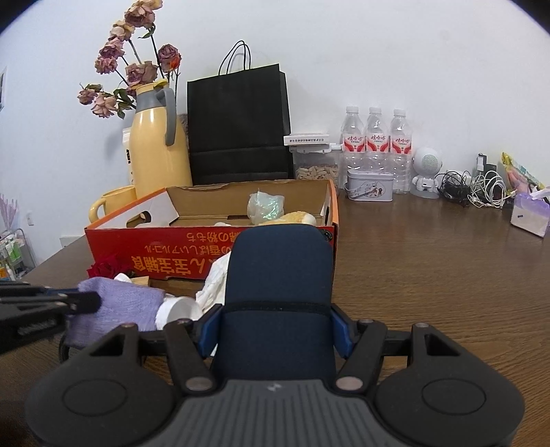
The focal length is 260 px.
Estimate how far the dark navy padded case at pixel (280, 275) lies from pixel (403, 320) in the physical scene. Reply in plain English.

approx 0.142 m

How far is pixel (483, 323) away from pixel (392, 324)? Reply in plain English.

About 0.102 m apart.

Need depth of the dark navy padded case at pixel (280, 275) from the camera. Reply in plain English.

Maybe 0.135 m.

